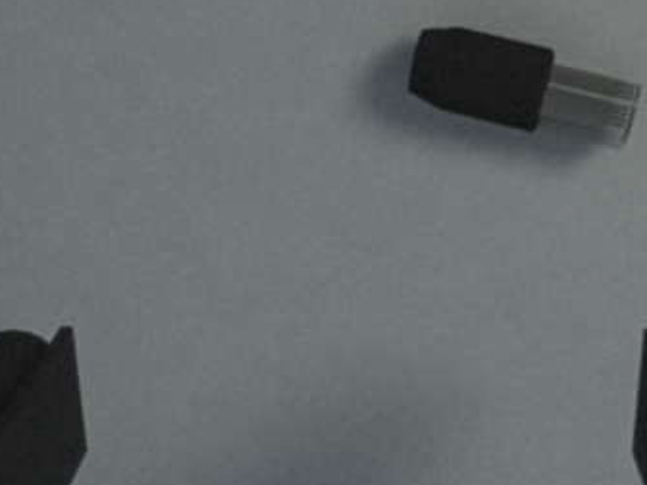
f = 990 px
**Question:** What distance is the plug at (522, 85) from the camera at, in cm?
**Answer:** 15.8 centimeters

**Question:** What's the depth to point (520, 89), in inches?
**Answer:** 6.2 inches

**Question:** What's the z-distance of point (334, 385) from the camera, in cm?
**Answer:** 20.4 centimeters

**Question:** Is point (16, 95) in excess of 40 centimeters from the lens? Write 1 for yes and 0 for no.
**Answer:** 0

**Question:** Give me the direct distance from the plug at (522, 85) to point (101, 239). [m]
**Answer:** 0.094 meters

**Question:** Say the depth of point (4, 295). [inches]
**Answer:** 8.6 inches

